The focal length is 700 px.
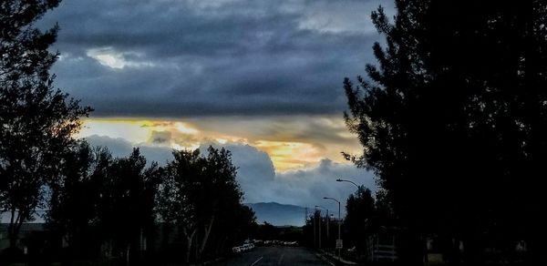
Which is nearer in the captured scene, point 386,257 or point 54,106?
point 54,106

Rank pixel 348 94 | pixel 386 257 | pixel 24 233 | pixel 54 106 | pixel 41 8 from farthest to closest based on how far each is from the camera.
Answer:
pixel 24 233 > pixel 386 257 > pixel 348 94 > pixel 54 106 > pixel 41 8

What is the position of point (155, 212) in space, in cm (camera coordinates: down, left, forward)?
(616, 911, 5406)

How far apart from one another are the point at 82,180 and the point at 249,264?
102 ft

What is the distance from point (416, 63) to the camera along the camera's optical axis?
79.1 feet

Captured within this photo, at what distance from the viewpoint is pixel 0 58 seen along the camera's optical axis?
18.4m

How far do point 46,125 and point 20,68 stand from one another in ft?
14.3

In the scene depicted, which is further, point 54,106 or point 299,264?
point 299,264

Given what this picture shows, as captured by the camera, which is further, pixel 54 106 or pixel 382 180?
pixel 382 180

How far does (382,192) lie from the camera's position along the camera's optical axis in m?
46.3

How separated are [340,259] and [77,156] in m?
51.1

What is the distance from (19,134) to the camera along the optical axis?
22.0 metres

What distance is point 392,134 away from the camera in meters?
24.1

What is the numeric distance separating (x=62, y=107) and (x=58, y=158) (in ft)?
8.26

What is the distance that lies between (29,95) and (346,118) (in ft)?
40.7

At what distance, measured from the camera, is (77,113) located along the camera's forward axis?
25.1 metres

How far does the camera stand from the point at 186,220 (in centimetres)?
6444

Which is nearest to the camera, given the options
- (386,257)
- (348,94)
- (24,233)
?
(348,94)

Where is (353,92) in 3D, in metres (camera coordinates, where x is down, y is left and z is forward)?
(-1.59, -3.12, 27.42)

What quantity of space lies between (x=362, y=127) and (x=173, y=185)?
4157 cm

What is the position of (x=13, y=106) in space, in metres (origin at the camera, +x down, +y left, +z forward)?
(-0.76, 7.35, 19.78)

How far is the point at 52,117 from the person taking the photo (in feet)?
75.8

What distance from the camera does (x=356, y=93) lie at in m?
27.5
